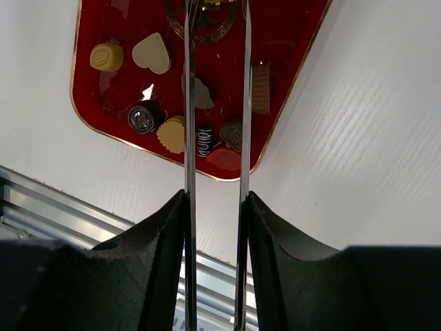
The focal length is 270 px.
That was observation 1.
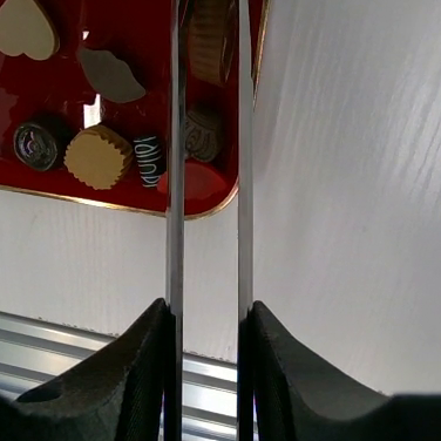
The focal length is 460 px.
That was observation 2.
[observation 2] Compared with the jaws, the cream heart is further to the left in the image.
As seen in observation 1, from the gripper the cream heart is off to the left.
